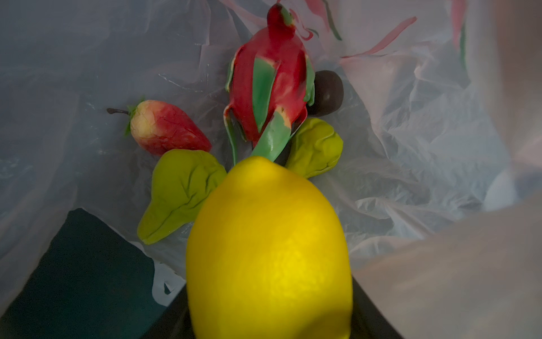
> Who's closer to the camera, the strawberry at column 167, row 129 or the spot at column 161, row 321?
the spot at column 161, row 321
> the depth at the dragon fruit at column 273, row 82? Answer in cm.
17.4 cm
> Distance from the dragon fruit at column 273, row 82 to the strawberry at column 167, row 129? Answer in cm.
10.3 cm
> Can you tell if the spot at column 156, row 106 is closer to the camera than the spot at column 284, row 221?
no
